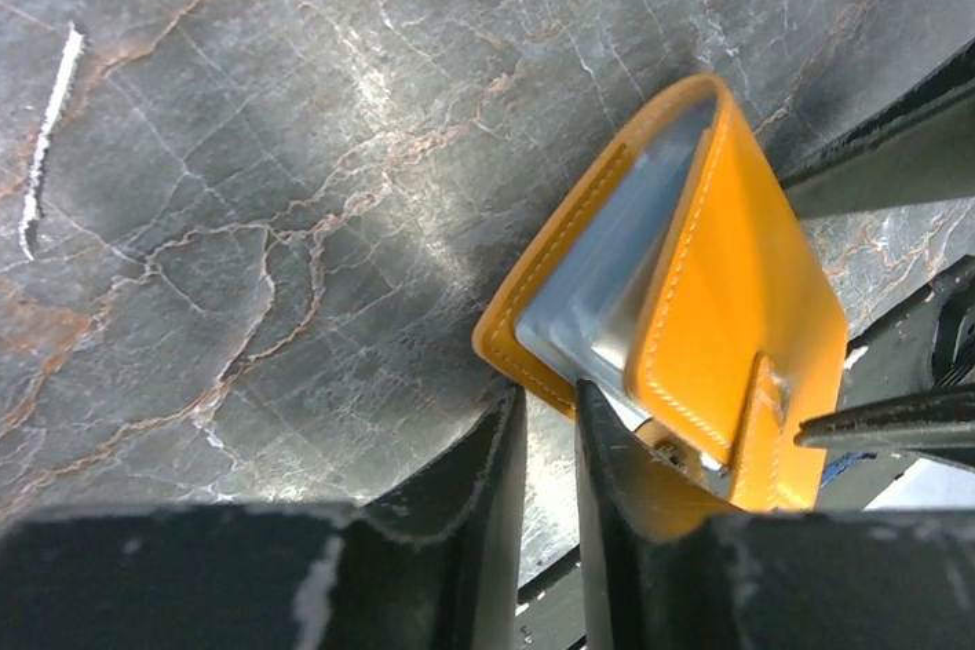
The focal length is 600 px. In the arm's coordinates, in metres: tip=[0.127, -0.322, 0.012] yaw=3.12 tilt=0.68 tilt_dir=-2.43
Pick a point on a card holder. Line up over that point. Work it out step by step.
Card holder: at (665, 299)
Going straight down, the gripper lands at: (535, 384)
Error right in the picture ≈ 0.005 m
Error up in the picture ≈ 0.037 m
Picture right, in the arm's axes = (cos(yaw), sin(yaw)) = (cos(3.12), sin(3.12)) = (-1.000, 0.022)
Picture up, in the arm's axes = (-sin(yaw), cos(yaw)) = (-0.022, -1.000)
Move = error right · picture right + error up · picture up = 0.005 · (-1.000, 0.022) + 0.037 · (-0.022, -1.000) = (-0.006, -0.037) m
New position = tip + move = (0.127, -0.322) + (-0.006, -0.037) = (0.121, -0.359) m
Distance to move = √((-0.006)² + (-0.037)²) = 0.037 m
Lined up already (within 0.02 m)? 0.037 ≥ 0.02, so no
